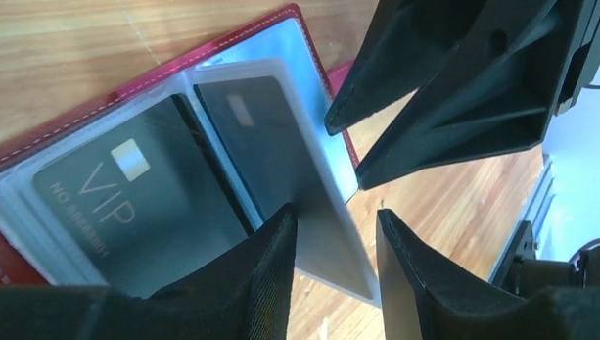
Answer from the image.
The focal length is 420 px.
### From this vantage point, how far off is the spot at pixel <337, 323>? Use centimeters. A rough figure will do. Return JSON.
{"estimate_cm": 23}

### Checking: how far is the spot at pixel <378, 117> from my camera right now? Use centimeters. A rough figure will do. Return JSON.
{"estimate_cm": 27}

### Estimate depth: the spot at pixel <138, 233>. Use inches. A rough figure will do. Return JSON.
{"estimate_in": 5}

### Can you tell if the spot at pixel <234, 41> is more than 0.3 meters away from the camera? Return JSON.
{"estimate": false}

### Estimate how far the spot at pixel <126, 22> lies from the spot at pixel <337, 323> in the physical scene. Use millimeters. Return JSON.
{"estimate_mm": 175}

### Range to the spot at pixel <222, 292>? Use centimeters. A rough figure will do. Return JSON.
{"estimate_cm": 8}

